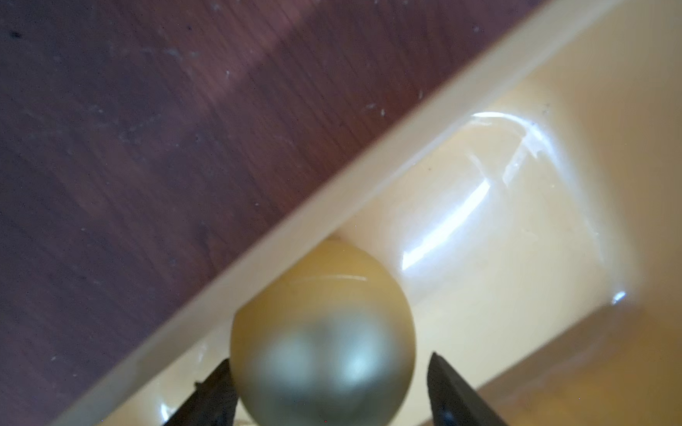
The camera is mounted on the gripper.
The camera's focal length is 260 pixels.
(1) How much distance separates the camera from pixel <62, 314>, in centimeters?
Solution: ~11.3 cm
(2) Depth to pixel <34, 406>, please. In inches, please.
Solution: ~4.9 in
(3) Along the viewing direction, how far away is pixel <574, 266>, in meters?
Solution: ~0.118 m
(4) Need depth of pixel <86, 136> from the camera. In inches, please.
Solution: ~3.7 in
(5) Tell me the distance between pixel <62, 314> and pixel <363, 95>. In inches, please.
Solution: ~6.2 in
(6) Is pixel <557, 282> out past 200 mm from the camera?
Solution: No
